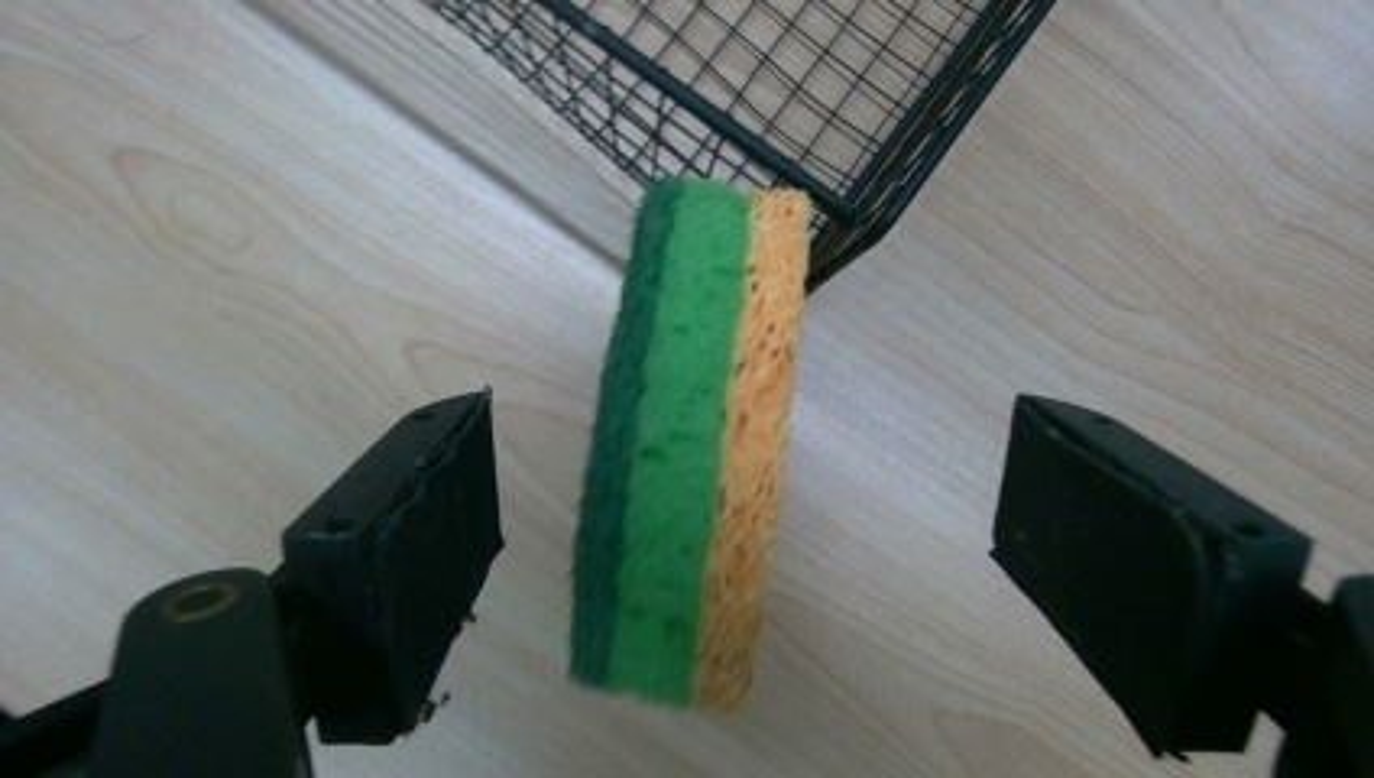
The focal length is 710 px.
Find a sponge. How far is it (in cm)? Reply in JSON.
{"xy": [695, 406], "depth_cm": 9.5}
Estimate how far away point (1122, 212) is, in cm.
20.6
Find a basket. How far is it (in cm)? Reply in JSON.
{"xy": [815, 95], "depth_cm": 20.4}
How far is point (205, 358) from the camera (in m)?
0.192
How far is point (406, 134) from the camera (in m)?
0.199
